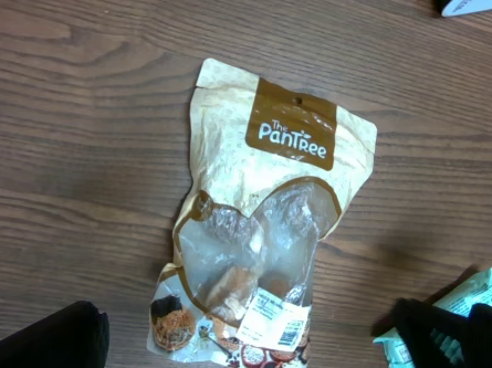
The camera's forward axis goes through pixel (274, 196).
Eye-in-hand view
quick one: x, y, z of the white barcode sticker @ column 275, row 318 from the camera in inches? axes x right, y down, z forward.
(0.1, 3.6, 10.4)
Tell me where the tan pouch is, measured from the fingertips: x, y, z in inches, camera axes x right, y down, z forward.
(0.3, -2.7, 6.5)
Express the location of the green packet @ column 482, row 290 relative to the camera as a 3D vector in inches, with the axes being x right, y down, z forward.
(7.3, 3.3, 12.4)
